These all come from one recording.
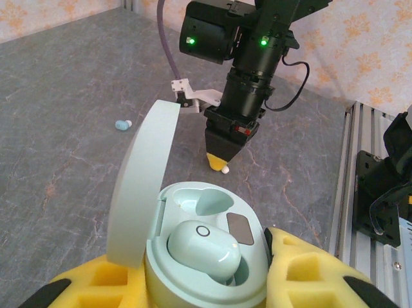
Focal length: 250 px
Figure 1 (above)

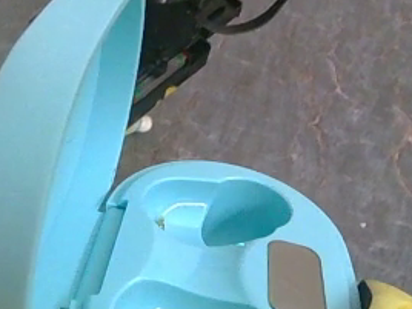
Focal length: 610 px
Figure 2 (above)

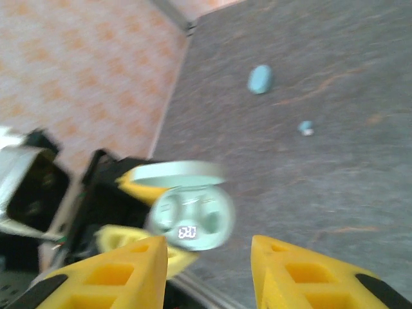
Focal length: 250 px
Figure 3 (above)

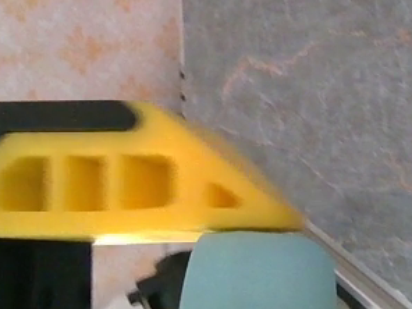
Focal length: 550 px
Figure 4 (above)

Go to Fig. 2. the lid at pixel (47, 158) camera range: 6 centimetres
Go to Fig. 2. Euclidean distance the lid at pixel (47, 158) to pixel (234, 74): 40 centimetres
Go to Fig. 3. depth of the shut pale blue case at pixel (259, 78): 54 centimetres
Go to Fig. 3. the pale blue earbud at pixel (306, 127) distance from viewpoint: 45 centimetres
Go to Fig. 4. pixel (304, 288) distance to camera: 8 centimetres
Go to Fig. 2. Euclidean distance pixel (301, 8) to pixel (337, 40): 4 centimetres
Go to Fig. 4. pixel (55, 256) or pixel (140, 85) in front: pixel (55, 256)
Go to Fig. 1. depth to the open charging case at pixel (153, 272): 7 centimetres
